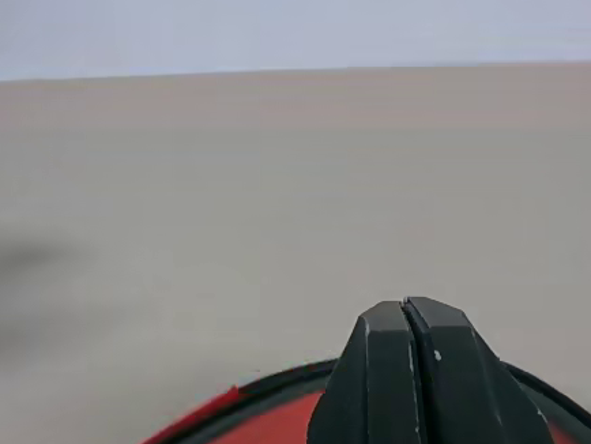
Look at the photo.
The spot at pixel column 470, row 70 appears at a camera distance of 0.543 meters.
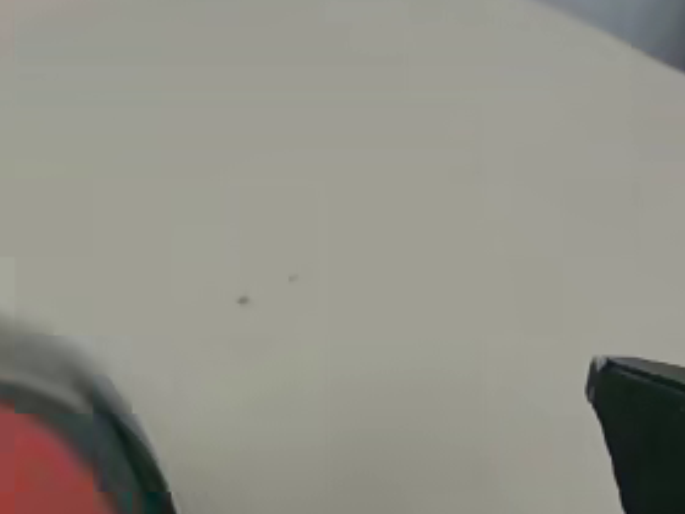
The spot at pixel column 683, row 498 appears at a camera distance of 0.092 meters.
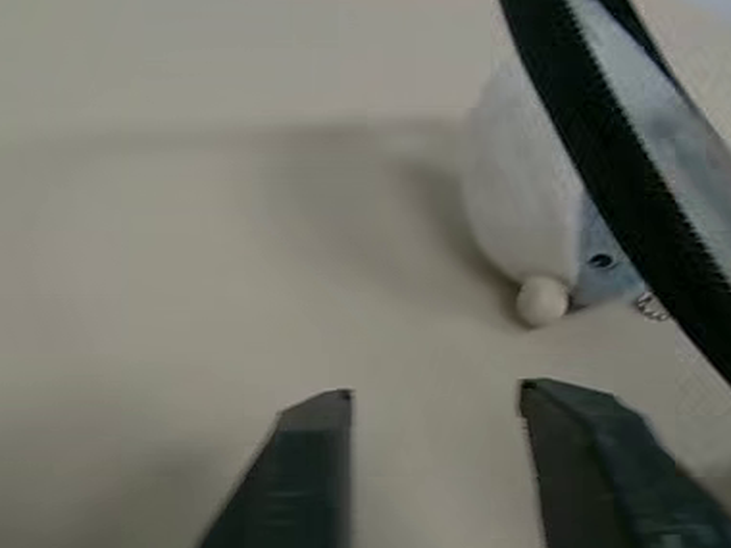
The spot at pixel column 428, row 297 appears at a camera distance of 0.225 meters.
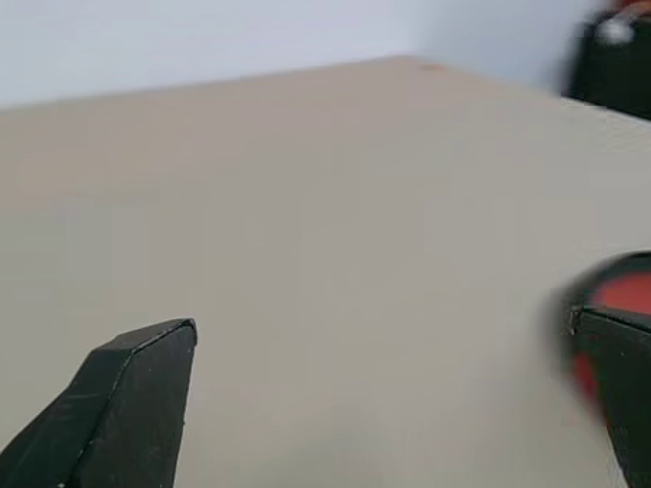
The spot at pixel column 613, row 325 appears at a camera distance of 0.089 meters.
